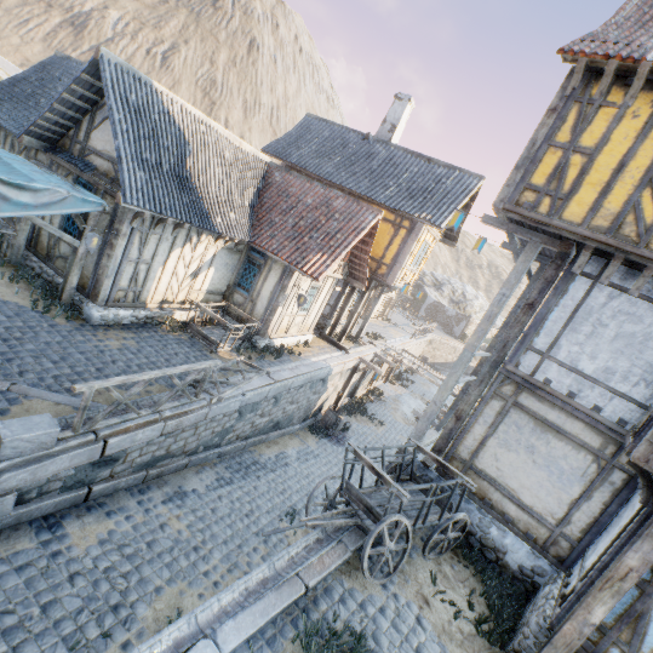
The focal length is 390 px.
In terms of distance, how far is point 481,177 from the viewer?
18.0 m

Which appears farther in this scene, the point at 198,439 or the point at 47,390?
the point at 198,439

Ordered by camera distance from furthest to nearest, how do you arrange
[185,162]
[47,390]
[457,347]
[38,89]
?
1. [457,347]
2. [38,89]
3. [185,162]
4. [47,390]

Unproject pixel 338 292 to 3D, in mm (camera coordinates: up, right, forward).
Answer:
(1705, 523, 19321)

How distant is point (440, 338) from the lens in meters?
41.5

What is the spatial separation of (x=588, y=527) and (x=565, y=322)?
4.06 metres

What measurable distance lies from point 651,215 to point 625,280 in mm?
1260

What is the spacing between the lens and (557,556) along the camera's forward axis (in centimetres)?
824

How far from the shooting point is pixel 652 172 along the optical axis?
7.28 m

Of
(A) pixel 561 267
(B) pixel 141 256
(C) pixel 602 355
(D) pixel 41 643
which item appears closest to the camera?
(D) pixel 41 643

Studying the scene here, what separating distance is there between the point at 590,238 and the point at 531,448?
14.6 feet

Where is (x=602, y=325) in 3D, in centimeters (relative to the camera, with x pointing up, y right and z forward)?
(3, 545, 806)

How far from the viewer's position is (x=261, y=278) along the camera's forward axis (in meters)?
14.1

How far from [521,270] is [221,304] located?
9317 millimetres

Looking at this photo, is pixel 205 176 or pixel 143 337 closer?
pixel 143 337

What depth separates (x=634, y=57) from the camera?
23.5ft

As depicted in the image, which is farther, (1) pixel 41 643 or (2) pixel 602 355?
(2) pixel 602 355

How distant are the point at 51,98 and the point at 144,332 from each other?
30.3ft

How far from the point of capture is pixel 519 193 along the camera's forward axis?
8.40 meters

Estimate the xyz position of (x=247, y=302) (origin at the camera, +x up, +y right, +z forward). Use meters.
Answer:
(0.92, -3.00, 14.33)

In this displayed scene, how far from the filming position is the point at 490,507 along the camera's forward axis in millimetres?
8932

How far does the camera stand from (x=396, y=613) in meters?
6.43

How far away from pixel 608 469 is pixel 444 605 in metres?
4.09
